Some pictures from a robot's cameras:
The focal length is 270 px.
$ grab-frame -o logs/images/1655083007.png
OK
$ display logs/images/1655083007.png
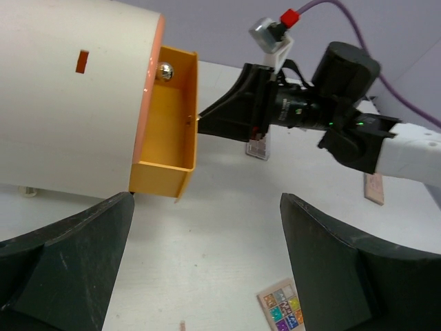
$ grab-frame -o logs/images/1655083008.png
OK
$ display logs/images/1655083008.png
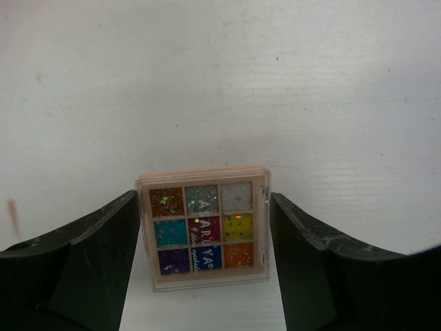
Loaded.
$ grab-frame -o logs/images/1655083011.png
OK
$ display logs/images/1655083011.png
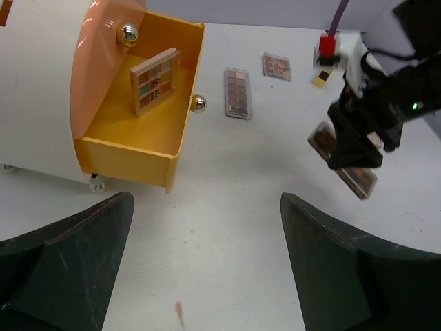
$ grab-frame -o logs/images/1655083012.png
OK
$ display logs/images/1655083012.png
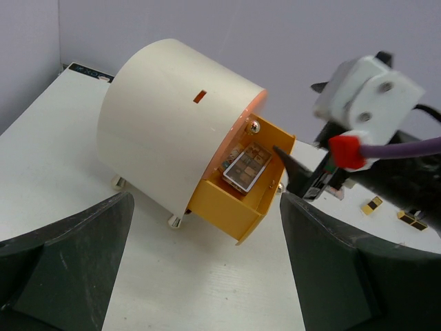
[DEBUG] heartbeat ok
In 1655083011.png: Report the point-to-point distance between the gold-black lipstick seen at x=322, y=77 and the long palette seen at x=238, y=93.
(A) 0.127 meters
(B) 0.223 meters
(B) 0.223 meters
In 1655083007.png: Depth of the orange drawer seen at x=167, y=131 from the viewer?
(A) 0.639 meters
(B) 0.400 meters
(B) 0.400 meters
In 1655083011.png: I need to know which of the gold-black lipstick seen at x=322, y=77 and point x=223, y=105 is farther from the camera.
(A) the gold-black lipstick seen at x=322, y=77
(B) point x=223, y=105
(A) the gold-black lipstick seen at x=322, y=77
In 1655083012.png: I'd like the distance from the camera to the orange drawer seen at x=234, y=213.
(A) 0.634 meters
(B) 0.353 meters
(B) 0.353 meters
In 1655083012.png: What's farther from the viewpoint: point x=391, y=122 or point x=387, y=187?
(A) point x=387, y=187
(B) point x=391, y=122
(A) point x=387, y=187
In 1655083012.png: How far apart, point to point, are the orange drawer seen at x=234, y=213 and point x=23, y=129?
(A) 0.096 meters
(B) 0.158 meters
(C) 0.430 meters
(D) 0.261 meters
(C) 0.430 meters
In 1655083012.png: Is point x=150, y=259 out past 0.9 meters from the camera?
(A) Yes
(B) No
(B) No
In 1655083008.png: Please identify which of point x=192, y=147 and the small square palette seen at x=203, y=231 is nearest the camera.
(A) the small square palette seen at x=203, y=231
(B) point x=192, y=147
(A) the small square palette seen at x=203, y=231
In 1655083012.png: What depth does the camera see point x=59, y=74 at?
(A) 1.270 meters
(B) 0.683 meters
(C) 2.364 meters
(B) 0.683 meters
